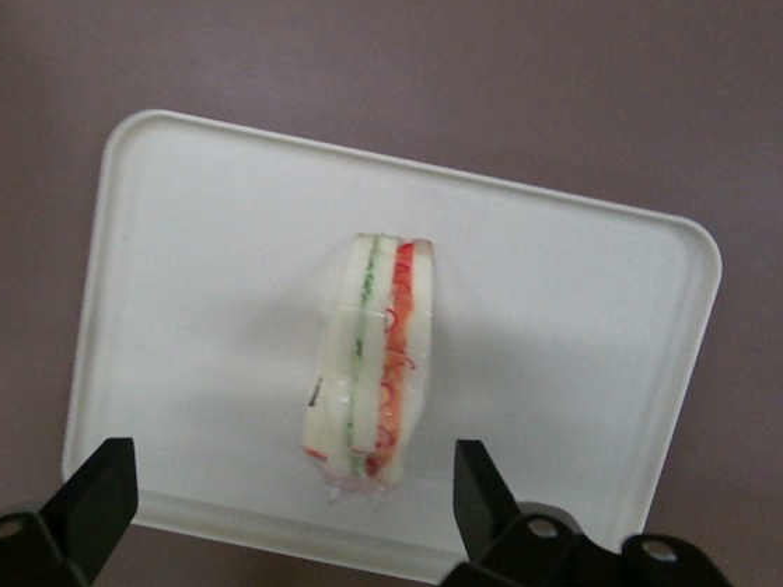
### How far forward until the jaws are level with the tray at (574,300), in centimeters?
About 17.8 centimeters.

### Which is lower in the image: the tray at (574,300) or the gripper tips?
The gripper tips.

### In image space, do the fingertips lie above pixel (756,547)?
Yes.

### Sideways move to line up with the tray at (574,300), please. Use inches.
Right by 6.3 inches.

